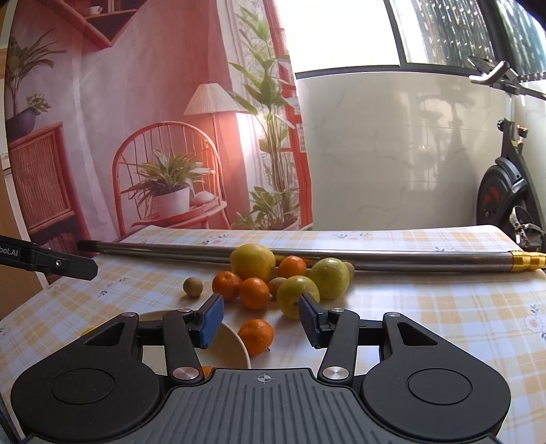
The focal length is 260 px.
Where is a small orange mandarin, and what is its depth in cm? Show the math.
Location: (255, 290)
Edge pixels: (254, 277), (254, 309)
Size in the image = 309 − 277 = 32 px
Physical size ≈ 3.6 cm
Depth = focal length × physical size / size in the image = 260 × 3.6 / 32 = 29.2 cm
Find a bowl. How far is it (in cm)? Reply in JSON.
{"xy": [226, 352], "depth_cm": 21.5}
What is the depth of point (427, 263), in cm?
27.9
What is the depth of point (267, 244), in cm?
46.9
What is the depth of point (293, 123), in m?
1.111
